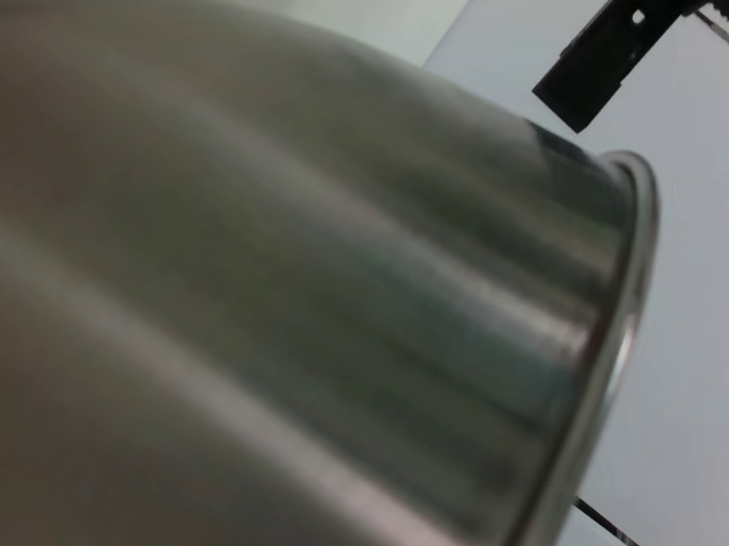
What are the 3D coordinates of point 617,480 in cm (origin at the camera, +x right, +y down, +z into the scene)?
(24.6, 20.2, 79.3)

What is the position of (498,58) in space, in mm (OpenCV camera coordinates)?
(114, -182, 700)

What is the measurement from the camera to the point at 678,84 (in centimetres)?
65.9

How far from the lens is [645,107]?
673 millimetres

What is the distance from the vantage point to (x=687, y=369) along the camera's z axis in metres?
0.732

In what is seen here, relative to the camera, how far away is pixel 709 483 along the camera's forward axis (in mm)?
761

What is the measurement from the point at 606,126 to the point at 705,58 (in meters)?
0.089

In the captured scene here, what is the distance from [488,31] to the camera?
2.284 ft

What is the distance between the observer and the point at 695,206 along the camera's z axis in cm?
68.4

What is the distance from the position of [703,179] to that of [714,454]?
260mm

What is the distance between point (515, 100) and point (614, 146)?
0.302 feet

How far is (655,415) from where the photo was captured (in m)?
0.758

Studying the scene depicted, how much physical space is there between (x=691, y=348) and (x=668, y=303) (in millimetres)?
46

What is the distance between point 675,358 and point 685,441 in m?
0.084

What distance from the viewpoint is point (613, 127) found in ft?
2.252

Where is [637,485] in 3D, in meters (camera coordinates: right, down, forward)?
(0.264, 0.206, 0.787)

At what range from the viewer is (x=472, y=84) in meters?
0.714
